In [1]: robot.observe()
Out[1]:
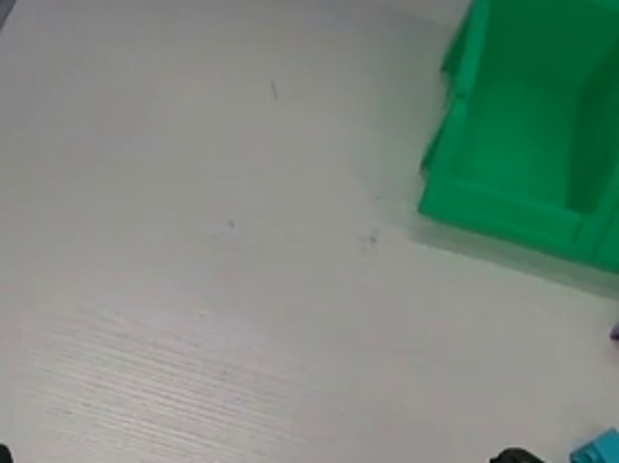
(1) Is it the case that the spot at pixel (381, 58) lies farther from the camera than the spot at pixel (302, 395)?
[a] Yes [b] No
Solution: a
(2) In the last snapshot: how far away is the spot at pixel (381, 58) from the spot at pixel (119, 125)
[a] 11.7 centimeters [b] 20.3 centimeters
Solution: b
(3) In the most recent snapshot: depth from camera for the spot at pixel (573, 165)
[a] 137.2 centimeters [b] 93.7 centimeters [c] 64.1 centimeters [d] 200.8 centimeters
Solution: c
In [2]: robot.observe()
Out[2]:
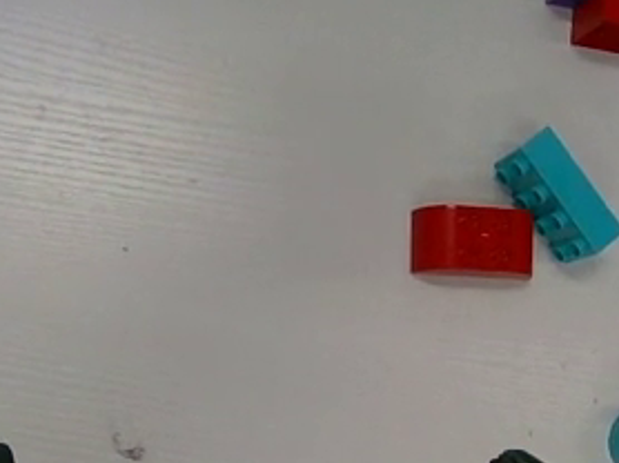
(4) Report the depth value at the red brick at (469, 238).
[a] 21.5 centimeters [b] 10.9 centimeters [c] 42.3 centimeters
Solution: c
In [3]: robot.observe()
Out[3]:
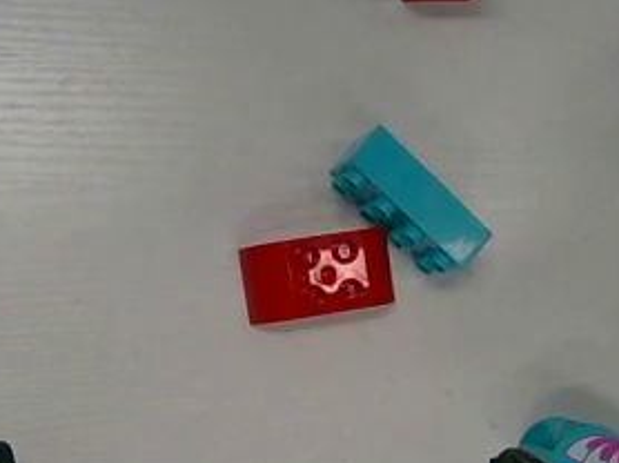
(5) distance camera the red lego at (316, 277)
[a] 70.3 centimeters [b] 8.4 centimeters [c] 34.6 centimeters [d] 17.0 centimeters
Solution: c
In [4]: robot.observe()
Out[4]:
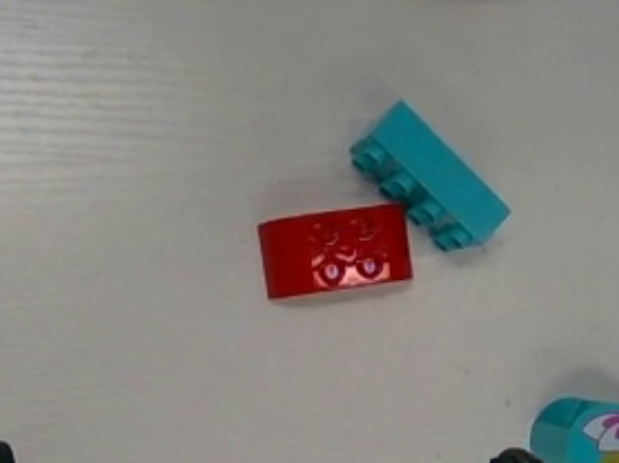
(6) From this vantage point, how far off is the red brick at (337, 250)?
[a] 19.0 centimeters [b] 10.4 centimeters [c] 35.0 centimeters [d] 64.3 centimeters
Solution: c
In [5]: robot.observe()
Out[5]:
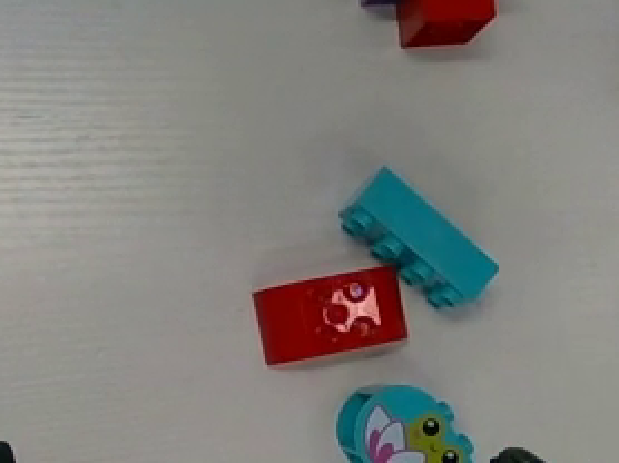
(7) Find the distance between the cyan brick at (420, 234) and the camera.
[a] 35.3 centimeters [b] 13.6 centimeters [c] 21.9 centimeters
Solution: a
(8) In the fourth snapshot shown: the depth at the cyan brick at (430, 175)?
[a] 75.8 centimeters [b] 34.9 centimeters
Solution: b
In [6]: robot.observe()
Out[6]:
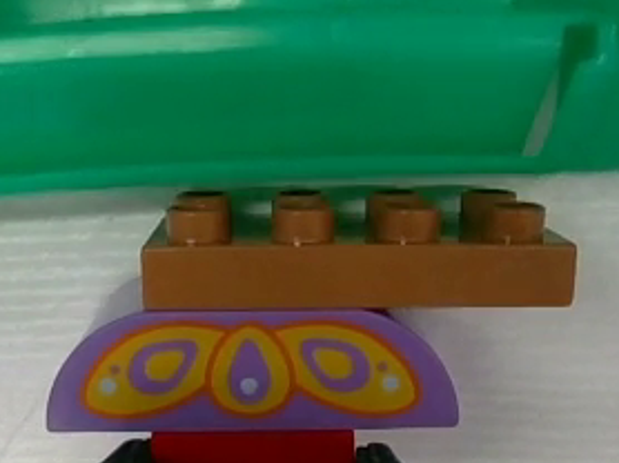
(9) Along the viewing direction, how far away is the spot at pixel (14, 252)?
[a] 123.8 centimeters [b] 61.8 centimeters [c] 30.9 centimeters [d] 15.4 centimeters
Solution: d
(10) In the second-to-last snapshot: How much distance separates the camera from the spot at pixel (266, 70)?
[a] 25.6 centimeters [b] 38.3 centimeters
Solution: b
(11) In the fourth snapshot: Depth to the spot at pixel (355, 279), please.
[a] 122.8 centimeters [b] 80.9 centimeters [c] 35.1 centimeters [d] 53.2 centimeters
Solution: c
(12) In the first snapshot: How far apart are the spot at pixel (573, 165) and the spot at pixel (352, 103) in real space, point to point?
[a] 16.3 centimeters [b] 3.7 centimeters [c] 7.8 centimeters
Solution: a
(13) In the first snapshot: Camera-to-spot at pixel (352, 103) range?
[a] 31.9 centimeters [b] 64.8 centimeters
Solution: b
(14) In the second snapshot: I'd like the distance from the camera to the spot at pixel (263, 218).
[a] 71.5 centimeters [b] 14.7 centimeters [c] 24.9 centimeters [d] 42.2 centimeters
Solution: d
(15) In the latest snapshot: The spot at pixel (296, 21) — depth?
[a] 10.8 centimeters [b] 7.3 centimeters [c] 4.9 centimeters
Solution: a
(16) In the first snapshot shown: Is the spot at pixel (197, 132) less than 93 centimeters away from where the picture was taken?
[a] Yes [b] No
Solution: a
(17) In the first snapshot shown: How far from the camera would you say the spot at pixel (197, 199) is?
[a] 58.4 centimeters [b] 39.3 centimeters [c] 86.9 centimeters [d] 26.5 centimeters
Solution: a
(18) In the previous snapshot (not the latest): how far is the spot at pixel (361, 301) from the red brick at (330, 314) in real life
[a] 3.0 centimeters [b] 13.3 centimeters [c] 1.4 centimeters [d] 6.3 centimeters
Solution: c
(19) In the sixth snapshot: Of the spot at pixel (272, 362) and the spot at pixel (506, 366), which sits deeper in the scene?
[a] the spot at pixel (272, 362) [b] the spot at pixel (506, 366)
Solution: b
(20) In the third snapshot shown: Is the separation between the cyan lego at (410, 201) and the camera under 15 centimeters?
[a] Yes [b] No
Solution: b
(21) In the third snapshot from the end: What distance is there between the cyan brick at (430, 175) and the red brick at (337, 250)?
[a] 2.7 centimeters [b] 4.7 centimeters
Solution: b
